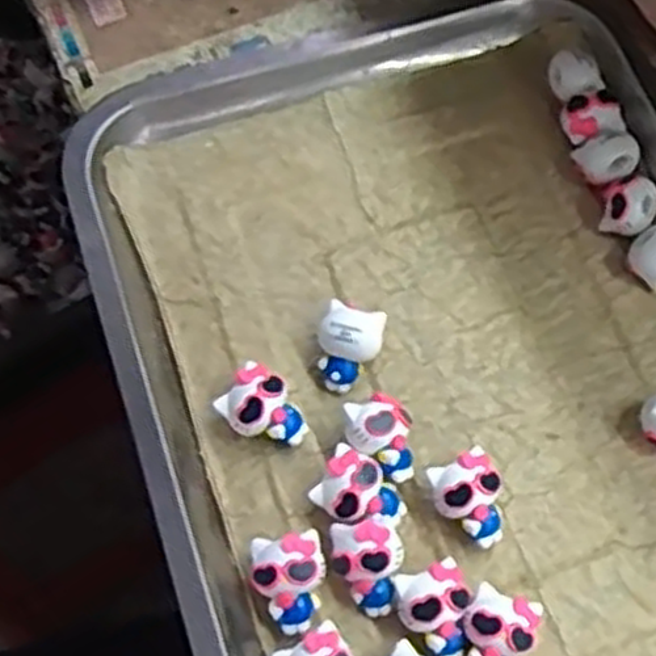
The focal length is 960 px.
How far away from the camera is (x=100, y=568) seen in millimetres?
777

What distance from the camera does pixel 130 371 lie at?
0.375m

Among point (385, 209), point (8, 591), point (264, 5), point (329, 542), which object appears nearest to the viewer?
point (329, 542)

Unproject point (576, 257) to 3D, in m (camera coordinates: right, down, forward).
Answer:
(0.107, -0.030, 0.407)

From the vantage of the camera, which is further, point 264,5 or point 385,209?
point 264,5

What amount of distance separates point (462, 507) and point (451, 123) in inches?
7.17

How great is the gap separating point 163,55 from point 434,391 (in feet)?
0.688

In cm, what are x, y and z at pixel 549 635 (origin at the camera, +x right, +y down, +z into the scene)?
(8.1, 11.3, 34.5)

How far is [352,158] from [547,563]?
19.5cm

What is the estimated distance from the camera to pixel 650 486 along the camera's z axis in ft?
1.207

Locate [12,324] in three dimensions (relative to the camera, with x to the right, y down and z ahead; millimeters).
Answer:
(-194, -2, 605)

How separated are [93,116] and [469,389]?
0.653 feet

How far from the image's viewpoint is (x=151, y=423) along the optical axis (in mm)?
362

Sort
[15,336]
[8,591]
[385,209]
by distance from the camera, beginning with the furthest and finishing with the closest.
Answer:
[8,591], [15,336], [385,209]

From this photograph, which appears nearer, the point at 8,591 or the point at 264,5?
the point at 264,5

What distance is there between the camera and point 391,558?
1.113ft

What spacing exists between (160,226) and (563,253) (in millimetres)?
174

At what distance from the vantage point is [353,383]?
386 mm

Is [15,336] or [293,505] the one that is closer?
[293,505]

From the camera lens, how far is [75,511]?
2.462 feet

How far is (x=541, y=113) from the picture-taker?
0.434 metres

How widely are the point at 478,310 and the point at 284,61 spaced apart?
14.7 cm

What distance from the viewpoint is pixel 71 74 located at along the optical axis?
0.463 m
